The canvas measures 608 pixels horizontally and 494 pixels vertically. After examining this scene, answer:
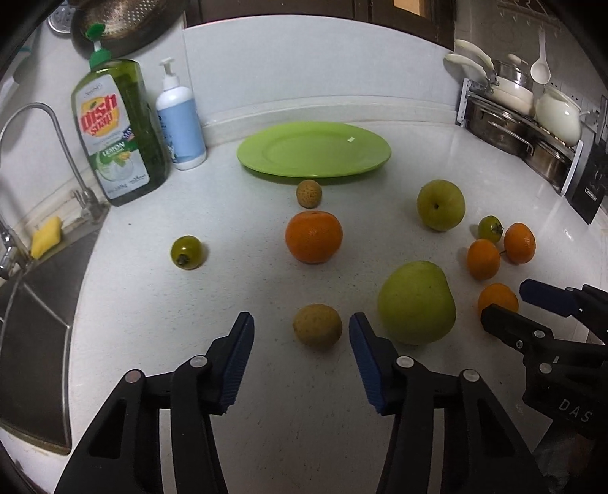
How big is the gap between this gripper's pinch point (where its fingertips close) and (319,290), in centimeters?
3.8

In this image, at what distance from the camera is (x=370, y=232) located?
7.97 inches

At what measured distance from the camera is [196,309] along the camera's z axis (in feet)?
0.517

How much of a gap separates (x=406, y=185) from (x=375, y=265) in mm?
145

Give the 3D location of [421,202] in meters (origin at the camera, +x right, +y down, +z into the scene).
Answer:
(0.111, -0.051, 0.190)

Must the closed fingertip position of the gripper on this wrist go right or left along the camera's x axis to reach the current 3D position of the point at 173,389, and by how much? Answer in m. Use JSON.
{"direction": "left", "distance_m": 0.041}

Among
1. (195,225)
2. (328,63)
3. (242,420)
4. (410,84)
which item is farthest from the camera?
(410,84)

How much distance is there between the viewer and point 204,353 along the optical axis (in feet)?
0.441

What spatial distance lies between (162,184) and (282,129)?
21.9 centimetres

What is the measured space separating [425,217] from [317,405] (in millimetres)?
178

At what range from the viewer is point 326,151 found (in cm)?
31.4

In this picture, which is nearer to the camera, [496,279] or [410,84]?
[496,279]

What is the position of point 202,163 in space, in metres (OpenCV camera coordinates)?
(-0.161, -0.155, 0.334)

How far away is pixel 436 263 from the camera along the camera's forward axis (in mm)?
175

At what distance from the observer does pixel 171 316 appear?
0.153m

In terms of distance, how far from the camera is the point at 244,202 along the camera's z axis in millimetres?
245

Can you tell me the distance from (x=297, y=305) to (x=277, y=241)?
0.066 metres

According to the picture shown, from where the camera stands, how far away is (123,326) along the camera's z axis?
145 mm

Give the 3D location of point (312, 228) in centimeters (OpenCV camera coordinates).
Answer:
(0.8, -2.0, 15.9)

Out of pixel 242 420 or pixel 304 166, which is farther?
pixel 304 166

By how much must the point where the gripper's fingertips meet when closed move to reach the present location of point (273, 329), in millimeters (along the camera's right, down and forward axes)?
(-17, 12, 16)

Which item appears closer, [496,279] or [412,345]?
[412,345]

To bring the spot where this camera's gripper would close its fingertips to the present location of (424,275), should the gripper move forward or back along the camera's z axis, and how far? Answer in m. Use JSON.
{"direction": "back", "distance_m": 0.018}

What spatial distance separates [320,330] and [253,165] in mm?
217

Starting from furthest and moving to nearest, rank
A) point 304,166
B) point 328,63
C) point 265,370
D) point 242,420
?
point 328,63 > point 304,166 > point 265,370 > point 242,420

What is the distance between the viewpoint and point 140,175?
0.854 ft

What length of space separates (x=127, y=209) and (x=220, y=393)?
321 millimetres
